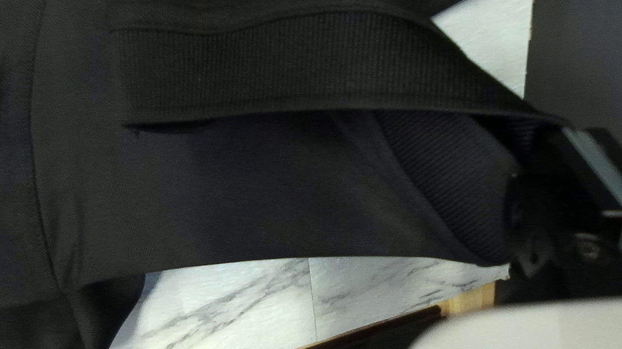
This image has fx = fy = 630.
<question>Compute the depth of point <469, 267> in camera coordinates. Use mm. Return JSON.</question>
<answer>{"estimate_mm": 459}</answer>
<question>Is point <612, 106> farther from the camera than point <15, 120>? Return JSON.</question>
<answer>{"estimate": true}</answer>
<question>For point <248, 303> and point <603, 321>, which is farther from the camera? Return JSON.</question>
<answer>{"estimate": "point <248, 303>"}</answer>
<question>how far is it point <612, 106> to point <15, 120>
Use mm. Return JSON.</question>
<answer>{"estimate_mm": 341}</answer>
<question>How far into the scene is point <448, 6>, counting from the camera, in mm? Return JSON.</question>
<answer>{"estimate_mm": 347}</answer>
